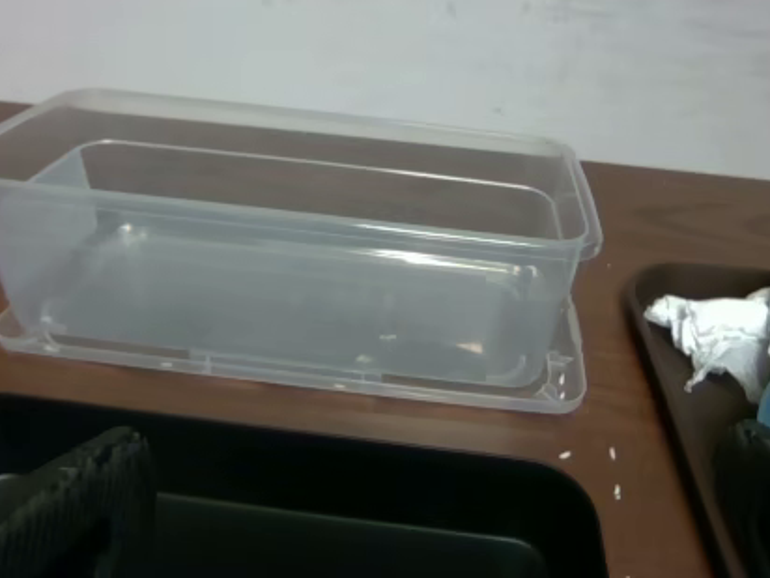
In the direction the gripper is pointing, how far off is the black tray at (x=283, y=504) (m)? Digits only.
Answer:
0.114
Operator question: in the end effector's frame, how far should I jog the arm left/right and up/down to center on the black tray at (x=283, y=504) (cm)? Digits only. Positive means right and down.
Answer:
-6.3, 14.4
